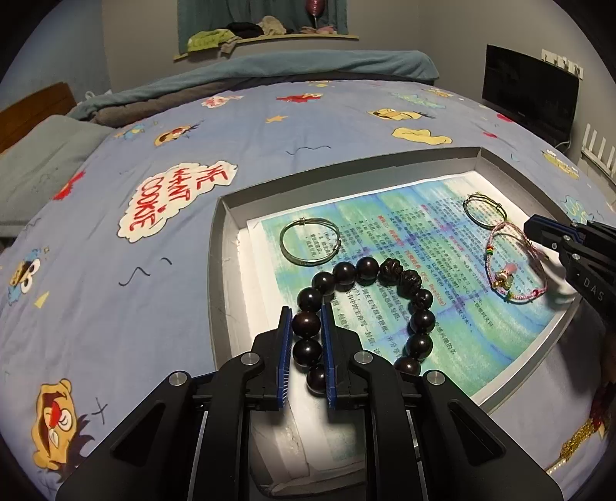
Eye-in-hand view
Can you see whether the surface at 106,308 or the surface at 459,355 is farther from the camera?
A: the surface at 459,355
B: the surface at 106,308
B: the surface at 106,308
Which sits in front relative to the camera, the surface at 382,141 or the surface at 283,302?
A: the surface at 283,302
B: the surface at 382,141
A: the surface at 283,302
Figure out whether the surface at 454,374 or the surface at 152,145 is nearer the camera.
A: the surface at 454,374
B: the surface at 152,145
A: the surface at 454,374
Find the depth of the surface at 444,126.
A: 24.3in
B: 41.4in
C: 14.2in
C: 14.2in
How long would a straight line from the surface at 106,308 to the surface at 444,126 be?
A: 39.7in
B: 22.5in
B: 22.5in
